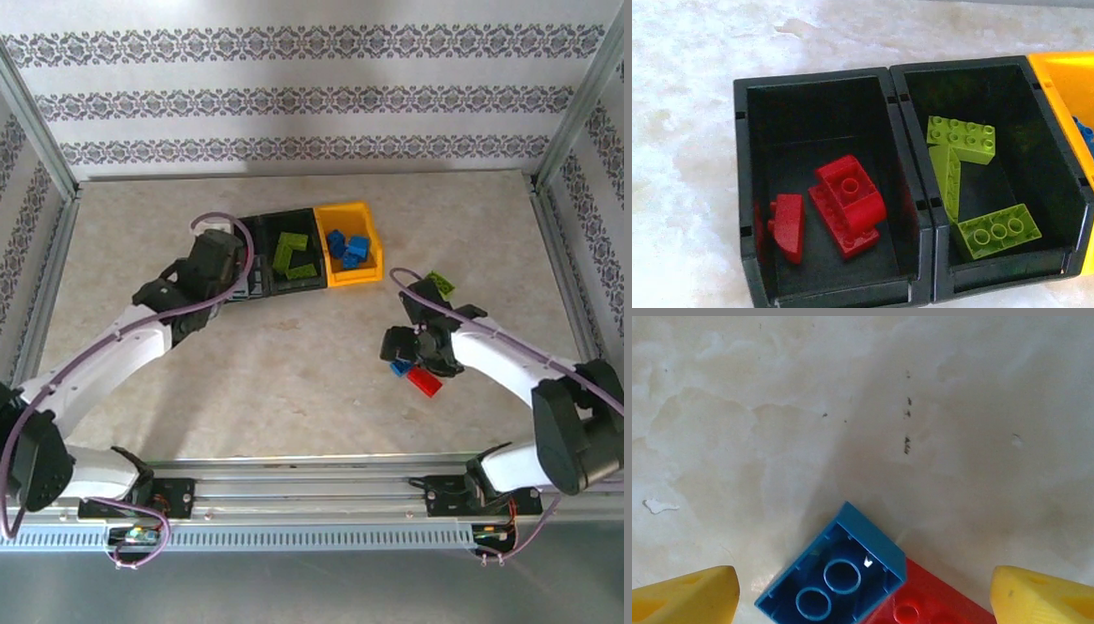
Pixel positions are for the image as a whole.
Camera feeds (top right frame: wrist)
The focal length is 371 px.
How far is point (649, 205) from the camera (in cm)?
31.1
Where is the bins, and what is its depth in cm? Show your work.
Pixel: (850, 299)
Edge pixels: (740, 207), (922, 192)
Size in pixels = √((922 − 740)² + (207 − 192)²) = 183 px
Physical size ≈ 11.9 cm
Distance = focal length × physical size ÷ size in pixels = 371 × 11.9 ÷ 183 = 24.1 cm
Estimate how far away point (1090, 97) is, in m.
0.353
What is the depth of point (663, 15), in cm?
40.7
